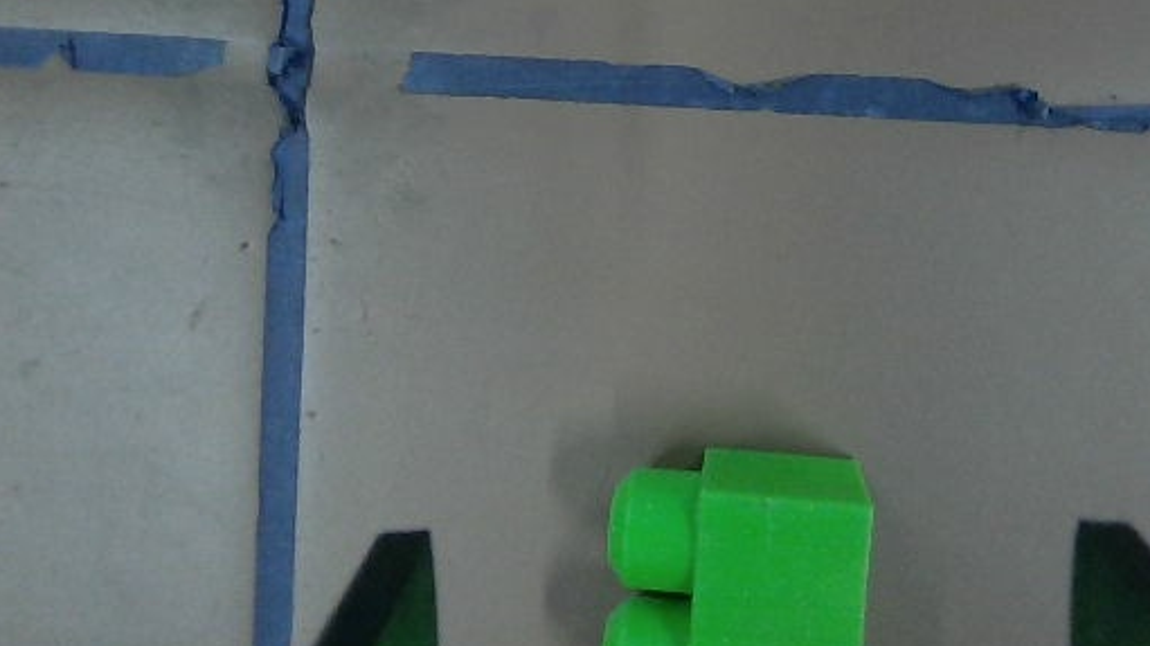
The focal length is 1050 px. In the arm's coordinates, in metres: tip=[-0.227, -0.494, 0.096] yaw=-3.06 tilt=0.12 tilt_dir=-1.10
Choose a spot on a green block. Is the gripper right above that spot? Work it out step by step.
Green block: at (752, 543)
Going straight down, the gripper lands at: (739, 405)
Offset right in the image ≈ 0.002 m
Offset up in the image ≈ -0.022 m
Image right, in the arm's axes = (cos(yaw), sin(yaw)) = (cos(-3.06), sin(-3.06)) = (-0.997, -0.082)
Image up, in the arm's axes = (-sin(yaw), cos(yaw)) = (0.082, -0.997)
Move = offset right × image right + offset up × image up = 0.002 × (-0.997, -0.082) + (-0.022) × (0.082, -0.997) = (-0.004, 0.022) m
Goal = tip + move = (-0.227, -0.494) + (-0.004, 0.022) = (-0.231, -0.472) m
Distance to move = √((-0.004)² + 0.022²) = 0.022 m
Lined up (within 0.02 m)? 0.022 ≥ 0.02, so no
